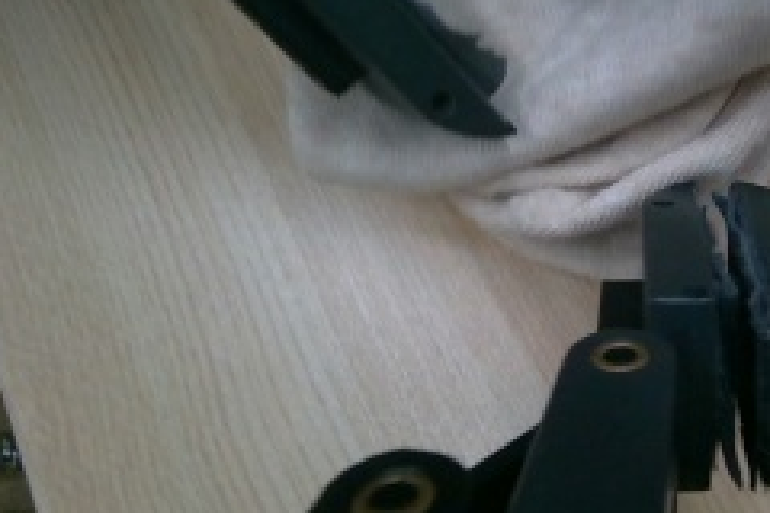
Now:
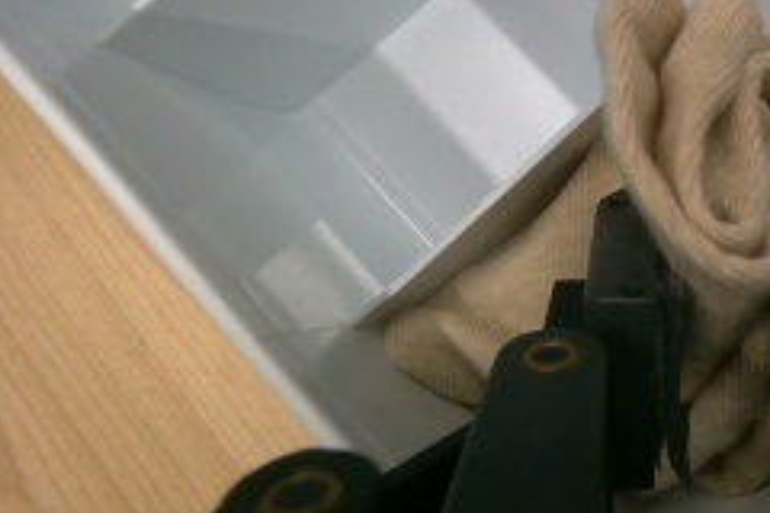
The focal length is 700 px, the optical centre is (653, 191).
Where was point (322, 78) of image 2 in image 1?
out of view
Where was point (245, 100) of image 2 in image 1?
out of view
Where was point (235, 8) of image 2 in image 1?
out of view
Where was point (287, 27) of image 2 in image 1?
out of view
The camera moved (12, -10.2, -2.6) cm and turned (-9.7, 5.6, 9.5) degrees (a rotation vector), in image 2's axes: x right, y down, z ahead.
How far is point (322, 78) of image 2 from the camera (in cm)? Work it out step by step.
Match in image 1: out of view, so can't triangulate
Depth ≈ 16.0 cm
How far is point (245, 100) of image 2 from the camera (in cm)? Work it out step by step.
Match in image 1: out of view, so can't triangulate
Depth ≈ 14.6 cm
